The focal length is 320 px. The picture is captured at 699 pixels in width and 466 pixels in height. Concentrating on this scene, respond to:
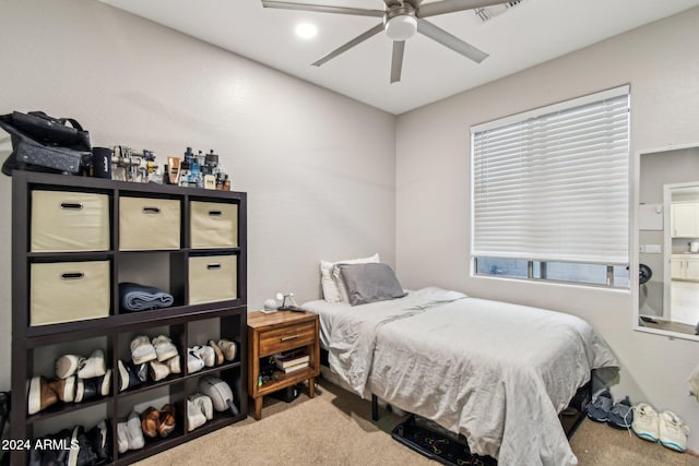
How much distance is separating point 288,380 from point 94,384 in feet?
3.87

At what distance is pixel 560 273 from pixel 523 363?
1.55m

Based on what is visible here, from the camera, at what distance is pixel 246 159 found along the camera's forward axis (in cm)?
267

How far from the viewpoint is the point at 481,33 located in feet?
7.71

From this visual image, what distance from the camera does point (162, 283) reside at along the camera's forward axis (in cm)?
220

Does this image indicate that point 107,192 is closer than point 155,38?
Yes

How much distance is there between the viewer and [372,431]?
2.10 meters

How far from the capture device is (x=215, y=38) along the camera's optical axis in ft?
7.91

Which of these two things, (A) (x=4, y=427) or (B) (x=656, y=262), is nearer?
(A) (x=4, y=427)

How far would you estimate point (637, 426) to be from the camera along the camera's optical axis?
2.06 metres

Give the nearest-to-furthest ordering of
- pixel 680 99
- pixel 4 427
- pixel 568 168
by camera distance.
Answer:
pixel 4 427 → pixel 680 99 → pixel 568 168

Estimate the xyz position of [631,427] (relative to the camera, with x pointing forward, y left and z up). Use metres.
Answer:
(2.10, -1.87, -1.29)

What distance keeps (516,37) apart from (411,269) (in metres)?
2.43

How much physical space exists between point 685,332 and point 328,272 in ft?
8.64

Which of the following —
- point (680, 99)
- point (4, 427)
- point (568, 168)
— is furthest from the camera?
point (568, 168)

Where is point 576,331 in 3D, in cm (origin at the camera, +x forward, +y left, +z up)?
(212, -151, -66)

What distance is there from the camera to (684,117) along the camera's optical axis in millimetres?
2123

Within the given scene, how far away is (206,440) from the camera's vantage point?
2.01 metres

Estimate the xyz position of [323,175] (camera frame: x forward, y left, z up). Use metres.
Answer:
(3.23, 0.26, 0.59)

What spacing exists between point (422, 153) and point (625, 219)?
1.99 meters

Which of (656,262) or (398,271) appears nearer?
(656,262)

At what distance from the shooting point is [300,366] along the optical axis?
2514 mm

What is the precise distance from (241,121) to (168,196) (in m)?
0.98
